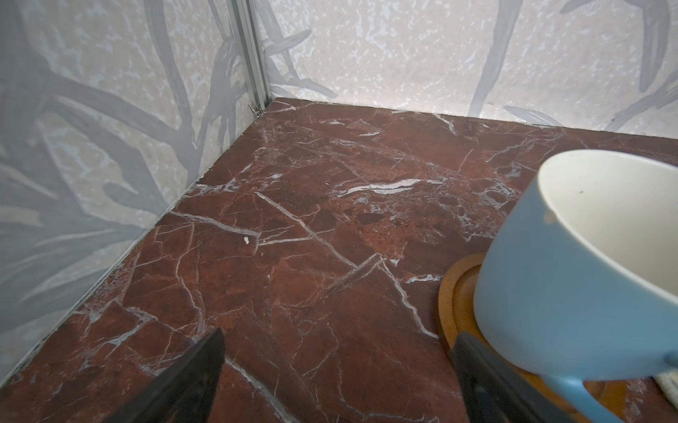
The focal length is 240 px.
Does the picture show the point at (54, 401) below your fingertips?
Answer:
yes
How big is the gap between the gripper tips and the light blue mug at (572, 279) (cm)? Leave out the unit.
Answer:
9.1
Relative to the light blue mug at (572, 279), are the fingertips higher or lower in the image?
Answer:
lower
